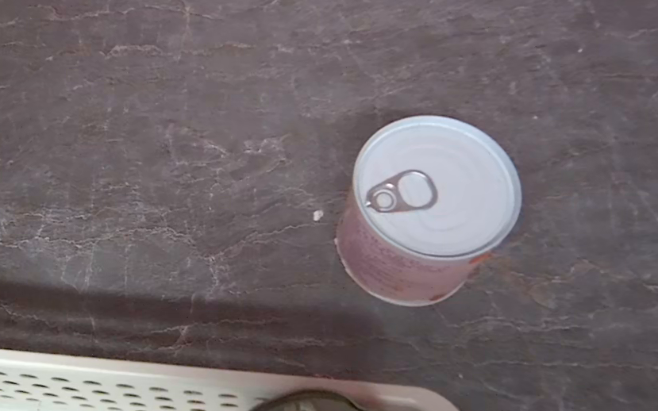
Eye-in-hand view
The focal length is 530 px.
Comparing how far the surface at x=298, y=170 and the surface at x=614, y=30 are from the camera, the nearer is the surface at x=298, y=170.
The direct distance between the surface at x=298, y=170 and the surface at x=156, y=163 works out to 93 mm.
The distance separating the surface at x=614, y=30 and the surface at x=89, y=323 is roughly 388 mm.
Along the camera's viewing axis, the surface at x=156, y=163 is 344 mm out.
The camera sees the surface at x=89, y=323 at a depth of 287 mm.
